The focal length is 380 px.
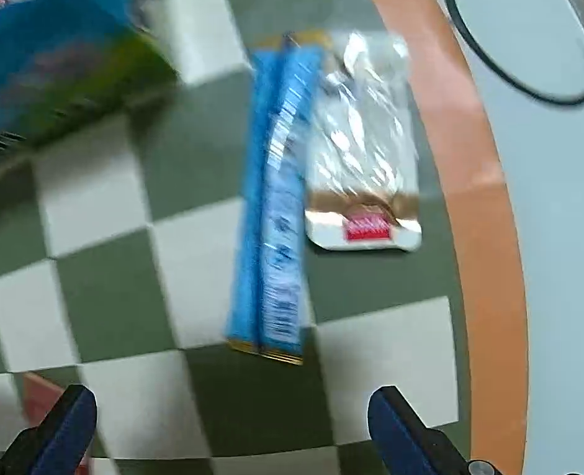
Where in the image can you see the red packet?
[48,405]

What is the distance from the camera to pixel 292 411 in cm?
20.1

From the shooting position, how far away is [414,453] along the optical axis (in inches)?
3.08

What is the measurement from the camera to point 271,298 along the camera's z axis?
0.197 m

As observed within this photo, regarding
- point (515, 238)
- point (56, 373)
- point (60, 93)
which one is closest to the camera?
point (60, 93)

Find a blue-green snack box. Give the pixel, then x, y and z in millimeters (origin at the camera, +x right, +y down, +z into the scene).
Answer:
[17, 94], at (-125, -73, 138)

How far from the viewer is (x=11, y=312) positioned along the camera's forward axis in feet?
0.727

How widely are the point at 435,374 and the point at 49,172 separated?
26.9 cm

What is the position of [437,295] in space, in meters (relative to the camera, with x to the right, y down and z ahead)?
(0.078, 0.029, 0.192)

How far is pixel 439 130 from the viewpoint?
0.190m

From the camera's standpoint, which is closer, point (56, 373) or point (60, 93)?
point (60, 93)

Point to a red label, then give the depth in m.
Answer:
(368, 225), 0.194 m

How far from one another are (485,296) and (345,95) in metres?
0.129

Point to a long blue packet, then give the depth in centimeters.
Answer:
[274, 200], 19.8 centimeters

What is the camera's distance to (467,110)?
0.188 m

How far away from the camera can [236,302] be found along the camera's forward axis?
202 mm

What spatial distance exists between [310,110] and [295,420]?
171mm

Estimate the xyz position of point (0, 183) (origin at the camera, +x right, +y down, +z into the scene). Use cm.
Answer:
(-21.0, -4.8, 22.0)

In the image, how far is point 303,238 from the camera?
199 mm

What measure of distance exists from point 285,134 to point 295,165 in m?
0.018

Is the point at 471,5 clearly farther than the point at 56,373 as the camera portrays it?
No
